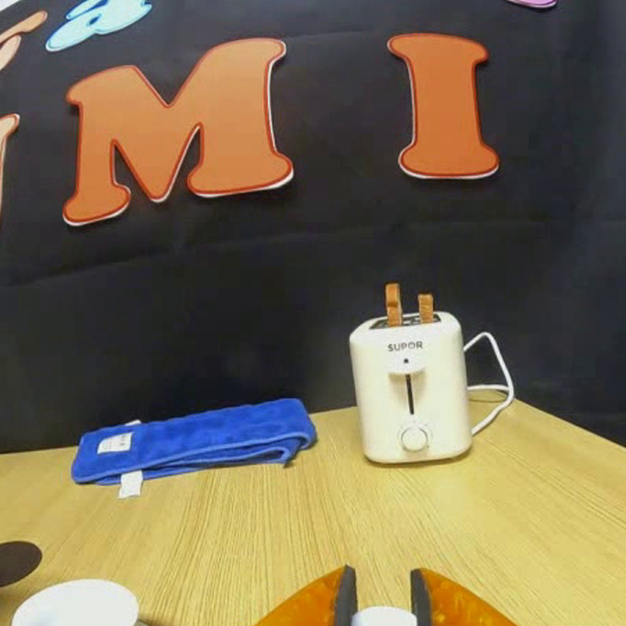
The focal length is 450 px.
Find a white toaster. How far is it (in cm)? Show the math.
Pixel: (407, 357)
Edges: (355, 378), (465, 369)
Apparent size = √((465 − 355)² + (378 − 369)²) = 110 px
Real size ≈ 12.4 cm
Depth = focal length × real size ÷ apparent size = 450 × 12.4 ÷ 110 = 50.7 cm
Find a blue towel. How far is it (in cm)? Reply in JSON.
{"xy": [253, 433], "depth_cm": 61.3}
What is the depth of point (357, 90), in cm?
58.4
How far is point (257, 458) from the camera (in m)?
0.579
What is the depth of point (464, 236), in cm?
68.9
